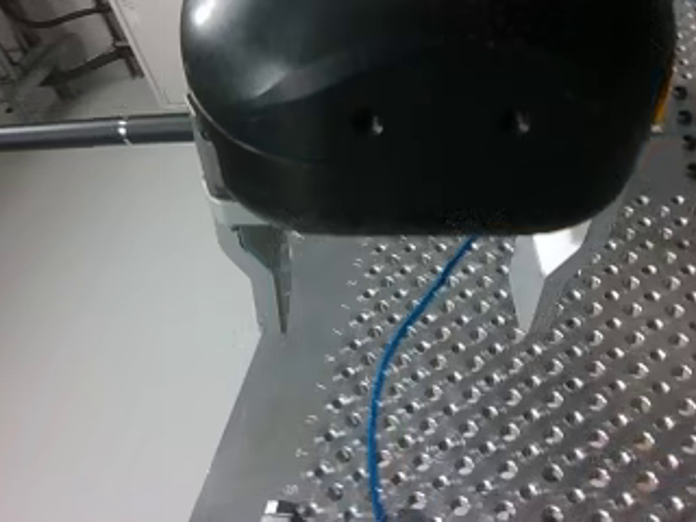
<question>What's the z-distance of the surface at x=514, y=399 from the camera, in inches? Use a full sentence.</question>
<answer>The camera sees the surface at x=514, y=399 at a depth of 13 inches.</answer>
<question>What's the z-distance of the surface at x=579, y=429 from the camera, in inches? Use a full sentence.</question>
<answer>The camera sees the surface at x=579, y=429 at a depth of 12 inches.</answer>
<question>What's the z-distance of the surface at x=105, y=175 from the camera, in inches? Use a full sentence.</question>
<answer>The camera sees the surface at x=105, y=175 at a depth of 77 inches.</answer>
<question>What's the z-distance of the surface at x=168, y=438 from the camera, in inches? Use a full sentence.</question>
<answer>The camera sees the surface at x=168, y=438 at a depth of 50 inches.</answer>
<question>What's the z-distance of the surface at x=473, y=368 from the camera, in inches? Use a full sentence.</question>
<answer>The camera sees the surface at x=473, y=368 at a depth of 14 inches.</answer>
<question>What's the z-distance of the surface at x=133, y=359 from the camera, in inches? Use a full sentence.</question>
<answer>The camera sees the surface at x=133, y=359 at a depth of 56 inches.</answer>
